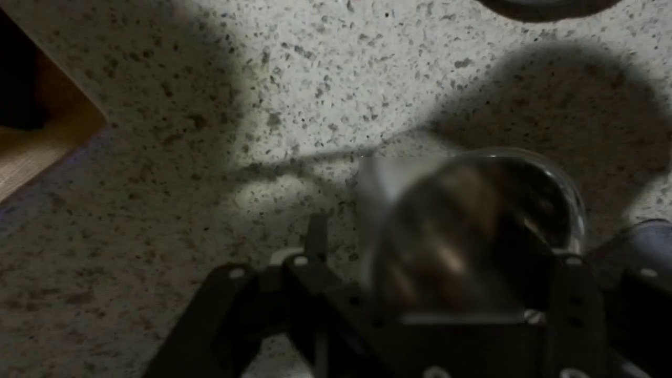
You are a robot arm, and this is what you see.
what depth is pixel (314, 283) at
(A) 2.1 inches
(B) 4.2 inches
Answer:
B
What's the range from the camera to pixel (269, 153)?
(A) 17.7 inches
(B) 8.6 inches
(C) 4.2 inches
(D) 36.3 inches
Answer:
B
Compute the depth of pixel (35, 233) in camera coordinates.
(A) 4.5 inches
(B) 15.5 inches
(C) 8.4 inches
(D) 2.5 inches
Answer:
C
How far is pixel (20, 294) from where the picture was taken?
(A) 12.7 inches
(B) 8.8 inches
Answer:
B
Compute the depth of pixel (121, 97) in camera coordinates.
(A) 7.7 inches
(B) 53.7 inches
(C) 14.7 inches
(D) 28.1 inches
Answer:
A
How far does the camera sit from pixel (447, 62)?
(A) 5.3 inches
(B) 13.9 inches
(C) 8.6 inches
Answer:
C
